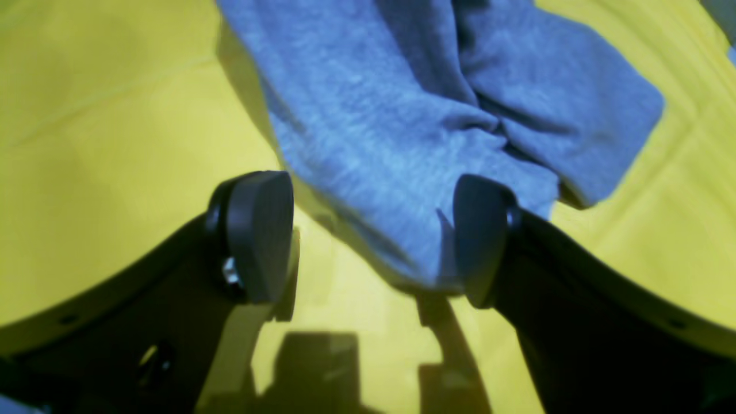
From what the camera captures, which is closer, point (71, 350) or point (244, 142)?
point (71, 350)

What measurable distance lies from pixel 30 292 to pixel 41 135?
0.08 m

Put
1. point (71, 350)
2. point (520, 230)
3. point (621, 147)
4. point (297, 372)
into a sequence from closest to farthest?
point (71, 350) → point (520, 230) → point (297, 372) → point (621, 147)

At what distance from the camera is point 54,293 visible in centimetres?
14.2

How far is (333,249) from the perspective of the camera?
0.17 m

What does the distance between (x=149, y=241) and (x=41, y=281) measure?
4.7cm

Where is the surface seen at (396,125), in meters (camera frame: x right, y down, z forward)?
(0.014, -0.041, 0.159)

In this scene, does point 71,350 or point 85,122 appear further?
point 85,122

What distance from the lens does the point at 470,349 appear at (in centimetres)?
15.9

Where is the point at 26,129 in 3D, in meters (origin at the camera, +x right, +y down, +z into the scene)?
(-0.183, -0.042, 0.164)

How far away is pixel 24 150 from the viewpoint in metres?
0.16

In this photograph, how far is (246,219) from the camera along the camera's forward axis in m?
0.08

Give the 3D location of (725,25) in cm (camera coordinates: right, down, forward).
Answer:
(34.6, -17.8, 29.7)

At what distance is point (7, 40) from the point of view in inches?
7.08

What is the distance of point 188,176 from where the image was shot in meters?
0.17

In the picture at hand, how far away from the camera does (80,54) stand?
18.4cm

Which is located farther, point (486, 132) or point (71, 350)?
point (486, 132)

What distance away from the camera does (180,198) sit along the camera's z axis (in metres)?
0.17

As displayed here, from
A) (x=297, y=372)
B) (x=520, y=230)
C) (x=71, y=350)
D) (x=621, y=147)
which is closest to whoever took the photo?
(x=71, y=350)

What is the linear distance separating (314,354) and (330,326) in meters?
0.01

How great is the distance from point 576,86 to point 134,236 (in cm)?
26.0

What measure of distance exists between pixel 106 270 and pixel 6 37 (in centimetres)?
16.1
